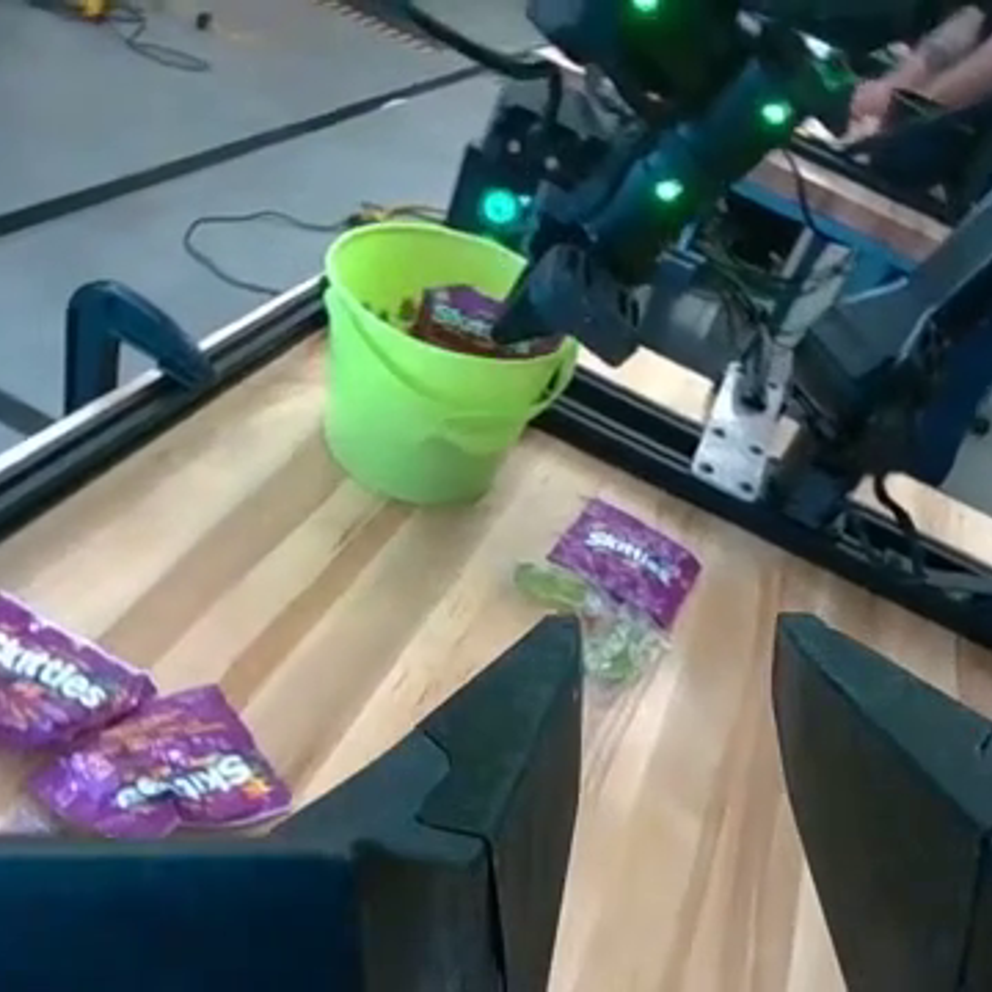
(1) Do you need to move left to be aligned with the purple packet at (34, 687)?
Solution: yes
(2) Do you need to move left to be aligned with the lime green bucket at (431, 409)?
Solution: yes
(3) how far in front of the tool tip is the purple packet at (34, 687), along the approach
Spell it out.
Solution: two hundred thirteen millimetres
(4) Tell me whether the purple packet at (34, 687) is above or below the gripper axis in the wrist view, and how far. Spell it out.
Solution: one hundred thirty-six millimetres down
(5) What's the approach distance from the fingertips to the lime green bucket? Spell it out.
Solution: three hundred sixty-seven millimetres
